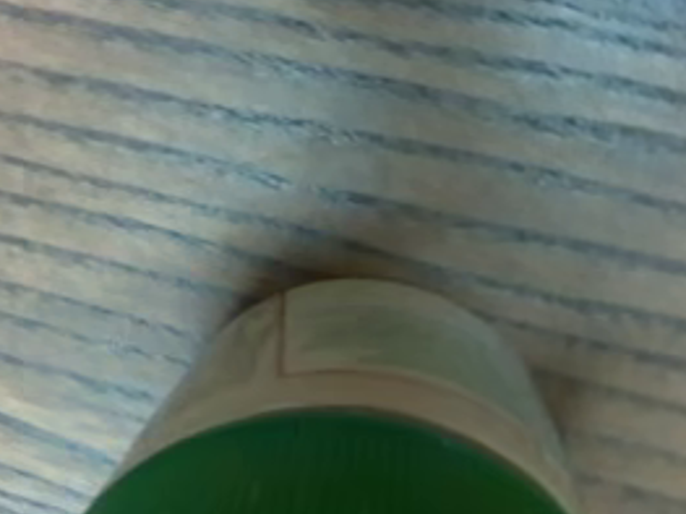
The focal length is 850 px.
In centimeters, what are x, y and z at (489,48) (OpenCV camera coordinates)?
(2.3, -3.3, 13.7)

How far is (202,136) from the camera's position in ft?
0.472

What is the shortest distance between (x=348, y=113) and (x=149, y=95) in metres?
0.033

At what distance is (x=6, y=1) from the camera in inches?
5.59

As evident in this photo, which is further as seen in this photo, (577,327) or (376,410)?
(577,327)

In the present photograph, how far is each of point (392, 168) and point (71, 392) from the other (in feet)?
0.237

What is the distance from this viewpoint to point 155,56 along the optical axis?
142 mm

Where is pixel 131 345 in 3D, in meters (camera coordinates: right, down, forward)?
(-0.038, 0.016, 0.153)

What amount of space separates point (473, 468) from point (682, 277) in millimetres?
80

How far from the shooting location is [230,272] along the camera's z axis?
0.487 ft

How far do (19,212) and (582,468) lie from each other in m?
0.110

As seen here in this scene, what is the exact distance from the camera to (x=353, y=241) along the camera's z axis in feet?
0.477

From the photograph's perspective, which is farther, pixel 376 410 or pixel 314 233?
pixel 314 233

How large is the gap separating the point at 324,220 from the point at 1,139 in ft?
0.188

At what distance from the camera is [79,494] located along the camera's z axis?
0.160 meters

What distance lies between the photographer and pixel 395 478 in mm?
71

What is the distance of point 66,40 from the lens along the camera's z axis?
0.468 feet

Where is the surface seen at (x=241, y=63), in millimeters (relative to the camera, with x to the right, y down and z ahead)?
(-17, -31, 141)

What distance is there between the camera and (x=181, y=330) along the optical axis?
151 millimetres

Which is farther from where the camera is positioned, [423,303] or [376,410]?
[423,303]
